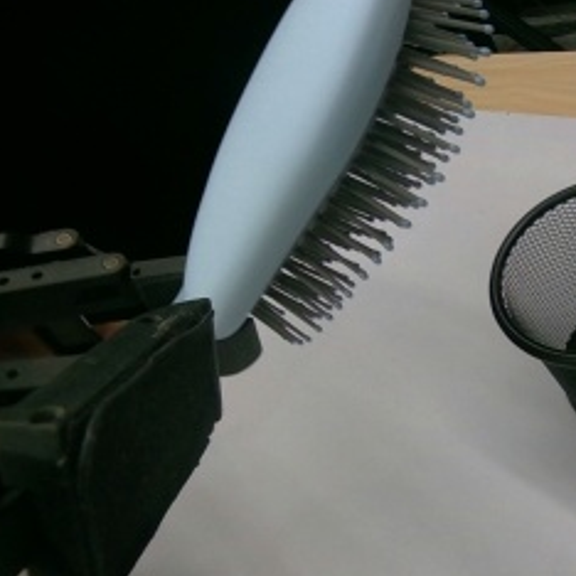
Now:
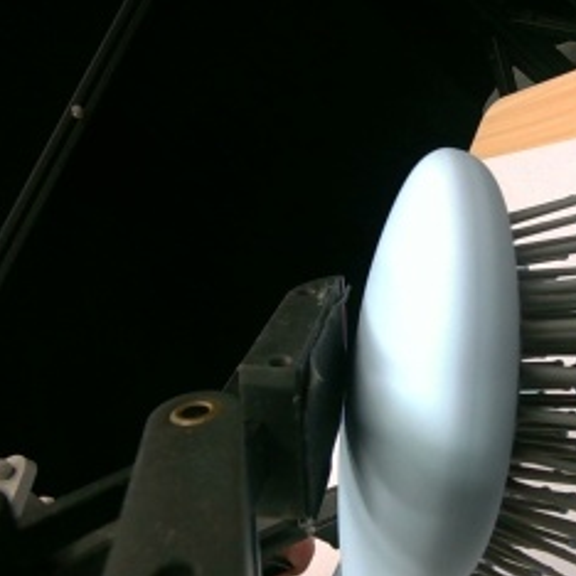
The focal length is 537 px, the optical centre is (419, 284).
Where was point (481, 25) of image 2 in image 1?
out of view
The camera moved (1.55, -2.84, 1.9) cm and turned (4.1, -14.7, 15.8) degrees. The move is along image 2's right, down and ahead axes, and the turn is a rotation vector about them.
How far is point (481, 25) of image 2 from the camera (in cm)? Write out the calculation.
In image 1: out of view, so can't triangulate
Depth ≈ 140.0 cm
